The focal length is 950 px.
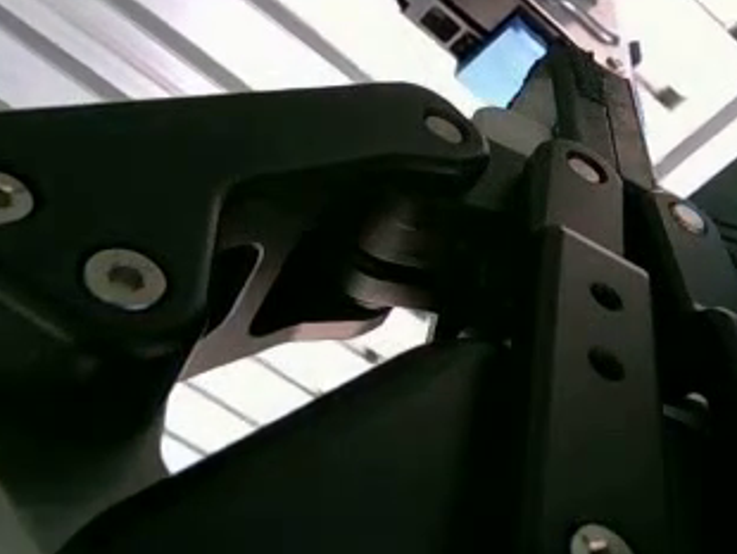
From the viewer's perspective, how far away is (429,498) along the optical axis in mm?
76

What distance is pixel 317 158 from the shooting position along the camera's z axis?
0.102 meters

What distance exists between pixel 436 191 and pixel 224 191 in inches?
1.14

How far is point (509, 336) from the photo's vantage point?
0.323 feet

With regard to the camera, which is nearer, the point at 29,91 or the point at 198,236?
the point at 198,236

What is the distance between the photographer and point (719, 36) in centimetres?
34.8

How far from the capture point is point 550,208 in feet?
0.359

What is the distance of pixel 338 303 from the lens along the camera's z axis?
0.380ft

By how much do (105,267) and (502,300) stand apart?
0.045 m

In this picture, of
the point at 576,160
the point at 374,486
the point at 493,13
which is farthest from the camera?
the point at 493,13

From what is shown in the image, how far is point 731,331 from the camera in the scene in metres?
0.099

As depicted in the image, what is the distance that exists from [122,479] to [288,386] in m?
0.426

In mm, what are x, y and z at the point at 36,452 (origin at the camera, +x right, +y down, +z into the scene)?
(-25, 13, 80)

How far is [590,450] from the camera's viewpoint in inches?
3.00

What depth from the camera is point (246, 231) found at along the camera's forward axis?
0.329ft

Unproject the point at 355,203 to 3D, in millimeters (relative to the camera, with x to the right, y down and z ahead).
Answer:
(-1, -9, 109)

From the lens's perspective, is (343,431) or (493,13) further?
(493,13)

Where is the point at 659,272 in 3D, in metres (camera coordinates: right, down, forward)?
(0.036, 0.000, 0.114)

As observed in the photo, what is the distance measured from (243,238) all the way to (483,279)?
30mm

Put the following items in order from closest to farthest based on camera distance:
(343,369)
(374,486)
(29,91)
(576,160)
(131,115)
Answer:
(374,486) < (131,115) < (576,160) < (29,91) < (343,369)

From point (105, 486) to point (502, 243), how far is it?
0.179 feet
